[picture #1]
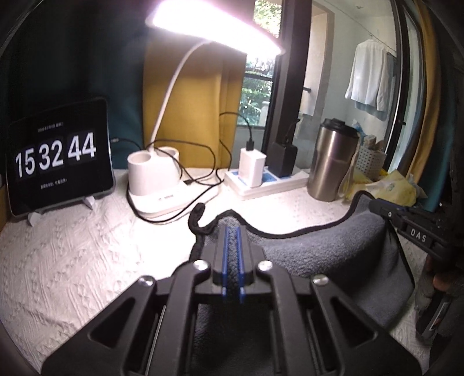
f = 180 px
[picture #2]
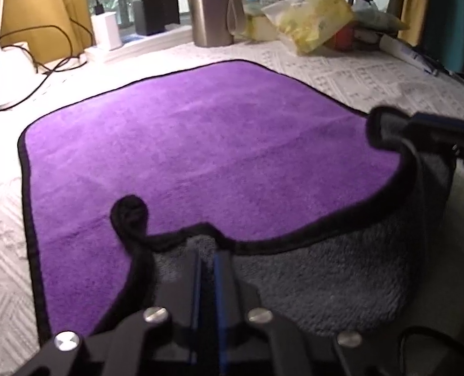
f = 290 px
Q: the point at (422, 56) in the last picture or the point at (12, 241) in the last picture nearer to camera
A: The point at (12, 241) in the last picture
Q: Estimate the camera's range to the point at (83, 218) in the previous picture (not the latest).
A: About 20.7 cm
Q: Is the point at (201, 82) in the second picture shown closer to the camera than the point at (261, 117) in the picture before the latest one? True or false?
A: True
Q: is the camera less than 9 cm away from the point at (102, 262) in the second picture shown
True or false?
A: False
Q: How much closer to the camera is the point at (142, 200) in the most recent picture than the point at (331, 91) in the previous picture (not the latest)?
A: 159.5 cm
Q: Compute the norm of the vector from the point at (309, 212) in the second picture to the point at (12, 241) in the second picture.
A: About 18.8 cm
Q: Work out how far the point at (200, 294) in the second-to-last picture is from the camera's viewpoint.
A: About 6.5 cm
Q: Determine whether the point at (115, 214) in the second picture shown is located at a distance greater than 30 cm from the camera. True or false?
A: False
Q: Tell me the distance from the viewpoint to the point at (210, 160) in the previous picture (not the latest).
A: About 35.6 cm
